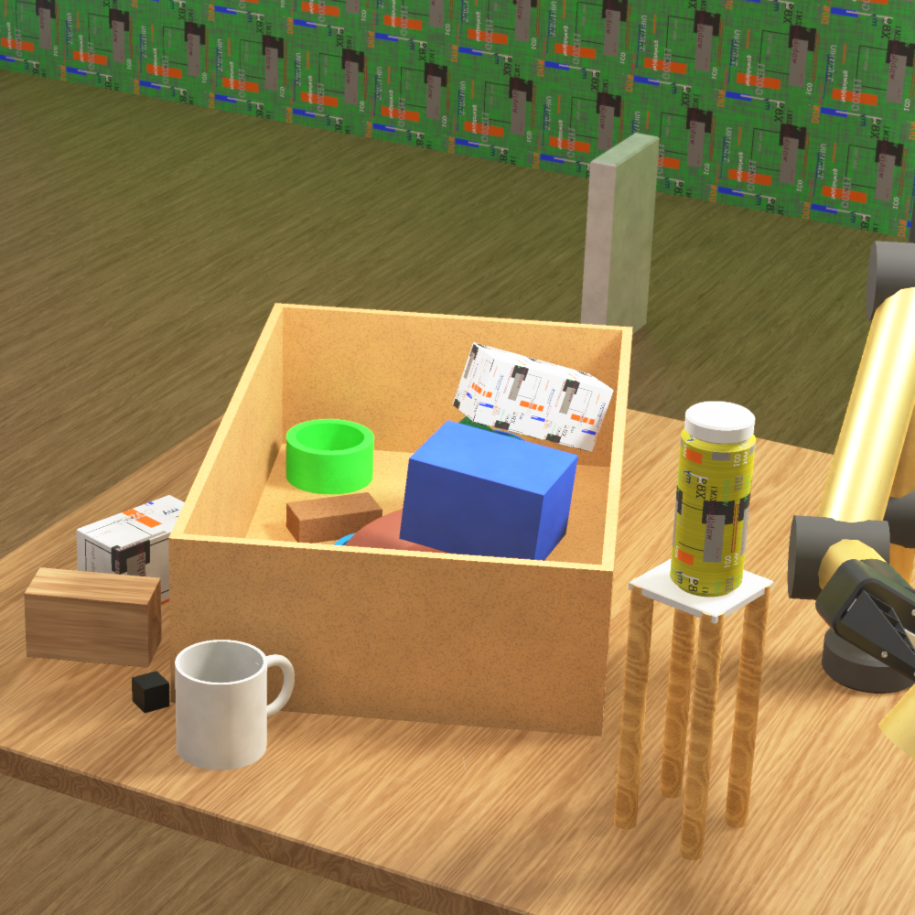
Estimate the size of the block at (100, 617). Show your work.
Actual size ≈ 12.7 cm
Edges: (25, 611), (160, 623)
Size in pixels = √((160 - 25)² + (623 - 611)²) = 136 px
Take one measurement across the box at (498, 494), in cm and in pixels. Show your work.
Actual size ≈ 16.2 cm
Edges: (406, 480), (569, 505)
Size in pixels = √((569 - 406)² + (505 - 480)²) = 165 px
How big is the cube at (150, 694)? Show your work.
Actual size ≈ 3.5 cm
Edges: (145, 673), (155, 710)
Size in pixels = √((155 - 145)² + (710 - 673)²) = 38 px
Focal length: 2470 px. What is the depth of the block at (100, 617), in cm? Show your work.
Distance = focal length · actual size / size in pixels = 2470 · 12.7 / 136 = 230.7 cm
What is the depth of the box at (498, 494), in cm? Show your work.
Distance = focal length · actual size / size in pixels = 2470 · 16.2 / 165 = 242.5 cm
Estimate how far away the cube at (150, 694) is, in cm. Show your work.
Distance = focal length · actual size / size in pixels = 2470 · 3.5 / 38 = 227.5 cm
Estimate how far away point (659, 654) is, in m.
2.412
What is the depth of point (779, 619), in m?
2.487
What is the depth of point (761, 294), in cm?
529.0
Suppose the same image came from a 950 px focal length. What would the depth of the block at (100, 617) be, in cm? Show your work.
Distance = focal length · actual size / size in pixels = 950 · 12.7 / 136 = 88.7 cm
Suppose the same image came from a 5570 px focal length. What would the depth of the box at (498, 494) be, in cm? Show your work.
Distance = focal length · actual size / size in pixels = 5570 · 16.2 / 165 = 546.9 cm
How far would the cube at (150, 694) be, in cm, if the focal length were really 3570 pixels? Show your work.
Distance = focal length · actual size / size in pixels = 3570 · 3.5 / 38 = 328.8 cm
